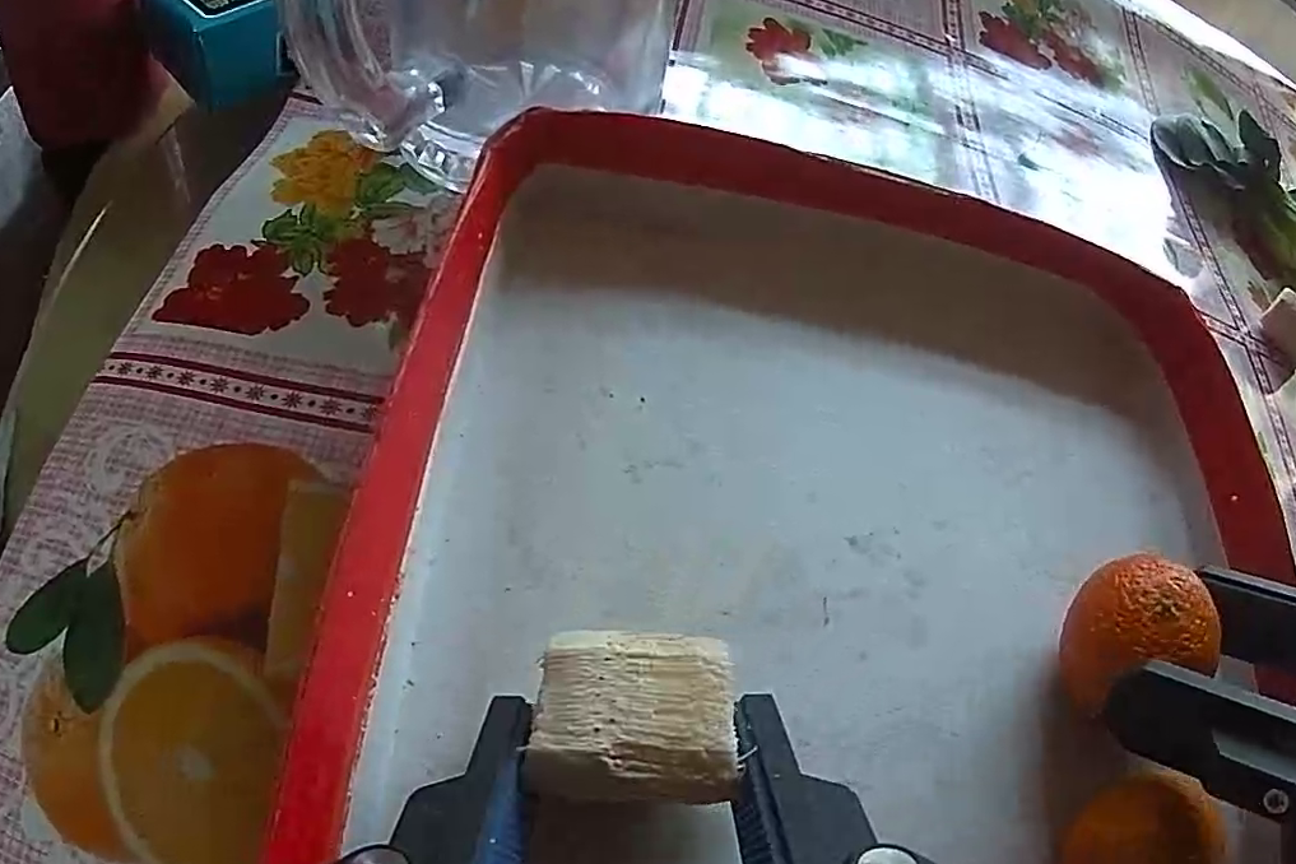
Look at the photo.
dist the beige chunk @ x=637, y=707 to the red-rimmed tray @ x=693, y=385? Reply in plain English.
The distance from the beige chunk @ x=637, y=707 to the red-rimmed tray @ x=693, y=385 is 87 mm.
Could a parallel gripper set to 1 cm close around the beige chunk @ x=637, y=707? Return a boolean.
false
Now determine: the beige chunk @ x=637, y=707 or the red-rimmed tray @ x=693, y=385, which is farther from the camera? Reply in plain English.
Comparing the red-rimmed tray @ x=693, y=385 and the beige chunk @ x=637, y=707, the more distant object is the red-rimmed tray.
